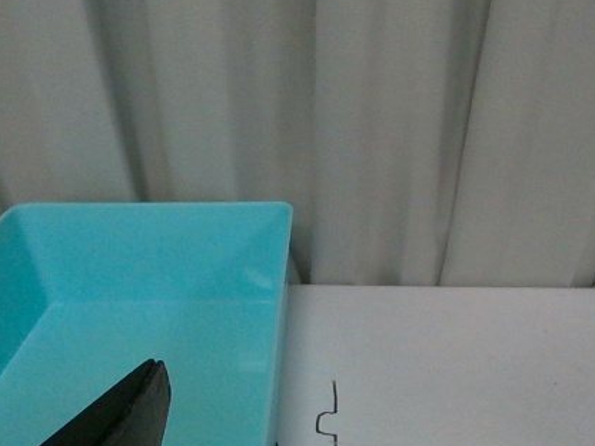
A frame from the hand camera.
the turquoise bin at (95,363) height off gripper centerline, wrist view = down by 24.8 cm
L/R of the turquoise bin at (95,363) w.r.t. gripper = left
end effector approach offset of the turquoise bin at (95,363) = 27.7 cm
